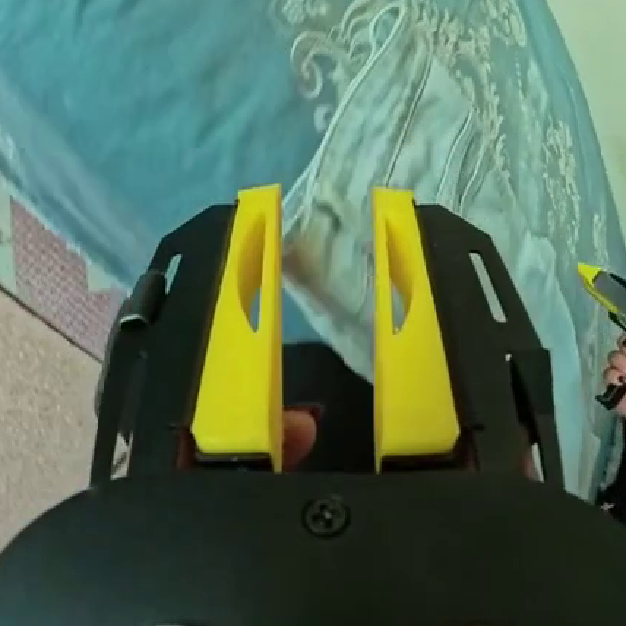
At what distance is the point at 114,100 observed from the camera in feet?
0.757

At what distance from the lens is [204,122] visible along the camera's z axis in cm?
26.5

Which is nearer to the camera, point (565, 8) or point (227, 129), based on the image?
point (227, 129)

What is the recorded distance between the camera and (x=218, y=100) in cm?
26.9

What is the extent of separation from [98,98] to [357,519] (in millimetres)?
281

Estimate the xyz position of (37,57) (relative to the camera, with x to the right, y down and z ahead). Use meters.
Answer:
(-0.185, -0.153, 0.197)

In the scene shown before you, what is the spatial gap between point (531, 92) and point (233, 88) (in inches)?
29.94

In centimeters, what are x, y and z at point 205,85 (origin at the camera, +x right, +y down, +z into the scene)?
(-8.0, -16.0, 26.0)

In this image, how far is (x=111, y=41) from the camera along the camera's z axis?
0.704ft

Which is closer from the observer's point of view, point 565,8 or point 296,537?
point 296,537

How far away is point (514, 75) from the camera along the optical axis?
0.663 m

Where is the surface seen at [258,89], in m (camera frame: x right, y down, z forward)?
(-0.045, -0.173, 0.289)

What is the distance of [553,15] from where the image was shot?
3.010 feet

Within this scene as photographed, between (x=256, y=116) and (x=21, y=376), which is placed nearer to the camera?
(x=256, y=116)

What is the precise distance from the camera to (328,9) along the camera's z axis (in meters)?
0.334

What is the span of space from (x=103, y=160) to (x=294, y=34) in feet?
0.667

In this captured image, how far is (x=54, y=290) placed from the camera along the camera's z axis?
2.681 feet

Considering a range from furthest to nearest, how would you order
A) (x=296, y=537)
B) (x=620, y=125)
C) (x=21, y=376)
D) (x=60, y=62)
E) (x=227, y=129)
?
(x=620, y=125) → (x=21, y=376) → (x=227, y=129) → (x=60, y=62) → (x=296, y=537)

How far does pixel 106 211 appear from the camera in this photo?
0.288 m

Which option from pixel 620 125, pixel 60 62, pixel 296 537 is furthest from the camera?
pixel 620 125

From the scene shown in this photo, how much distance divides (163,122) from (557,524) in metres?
0.291

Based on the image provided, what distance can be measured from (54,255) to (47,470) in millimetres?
500

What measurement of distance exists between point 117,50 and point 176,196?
111mm
